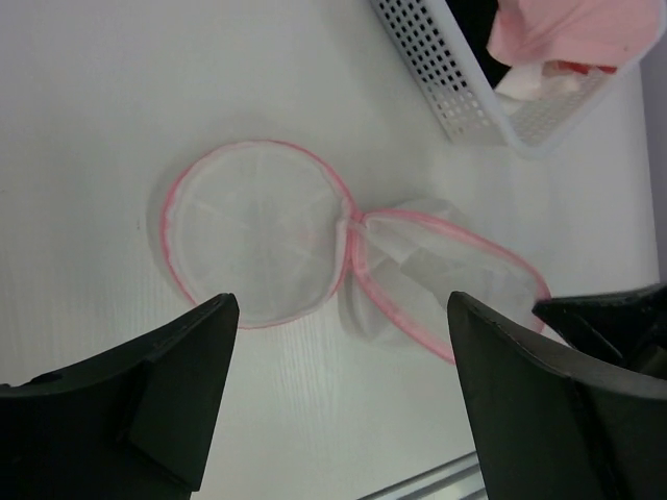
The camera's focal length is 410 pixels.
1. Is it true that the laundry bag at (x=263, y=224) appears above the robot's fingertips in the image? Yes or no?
yes
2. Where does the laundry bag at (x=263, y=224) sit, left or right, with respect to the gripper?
left
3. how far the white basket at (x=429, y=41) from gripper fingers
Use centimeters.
33.0 cm
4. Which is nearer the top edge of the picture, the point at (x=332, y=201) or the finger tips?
the point at (x=332, y=201)
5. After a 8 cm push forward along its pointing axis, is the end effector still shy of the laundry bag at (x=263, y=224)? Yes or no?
yes
